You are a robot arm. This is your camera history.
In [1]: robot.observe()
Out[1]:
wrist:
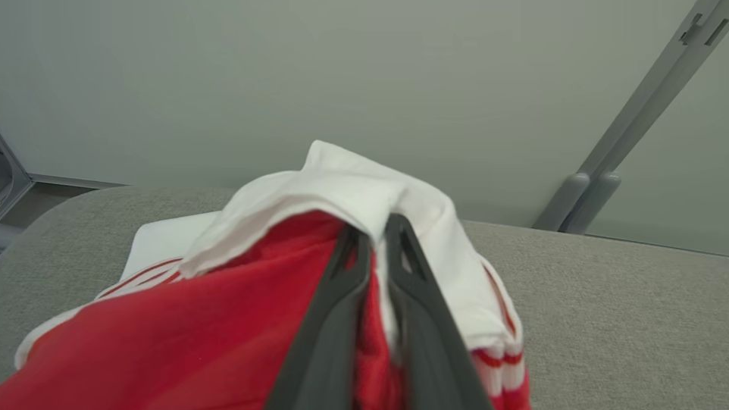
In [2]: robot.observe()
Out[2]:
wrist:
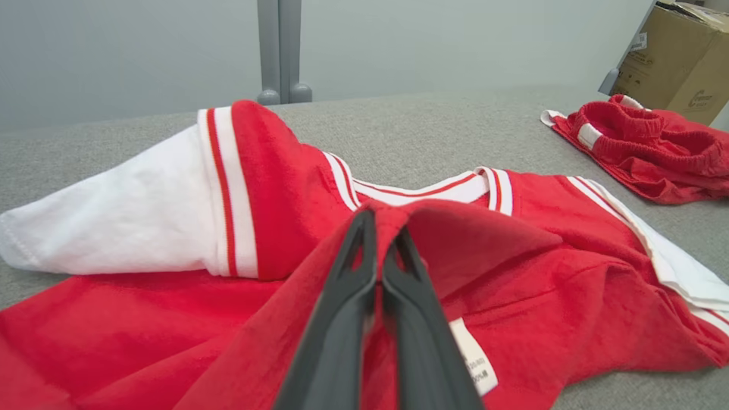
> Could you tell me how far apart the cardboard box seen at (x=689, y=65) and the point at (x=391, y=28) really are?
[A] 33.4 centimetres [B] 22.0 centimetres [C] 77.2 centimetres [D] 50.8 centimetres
C
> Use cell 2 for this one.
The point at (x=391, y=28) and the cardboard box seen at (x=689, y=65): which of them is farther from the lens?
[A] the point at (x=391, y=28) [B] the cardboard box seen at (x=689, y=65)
B
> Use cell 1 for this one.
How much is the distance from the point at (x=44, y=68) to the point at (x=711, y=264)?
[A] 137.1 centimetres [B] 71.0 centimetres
B
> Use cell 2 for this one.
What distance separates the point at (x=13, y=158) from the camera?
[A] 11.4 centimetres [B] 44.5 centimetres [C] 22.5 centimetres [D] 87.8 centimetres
C
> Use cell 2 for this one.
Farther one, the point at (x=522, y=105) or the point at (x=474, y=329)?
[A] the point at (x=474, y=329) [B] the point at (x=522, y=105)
B
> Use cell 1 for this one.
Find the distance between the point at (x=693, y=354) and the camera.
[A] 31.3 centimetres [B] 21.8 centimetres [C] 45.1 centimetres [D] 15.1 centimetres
B
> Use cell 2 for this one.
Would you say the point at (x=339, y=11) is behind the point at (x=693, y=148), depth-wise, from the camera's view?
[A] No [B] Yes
B
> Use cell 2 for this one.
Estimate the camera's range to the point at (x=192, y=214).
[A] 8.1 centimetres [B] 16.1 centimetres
B
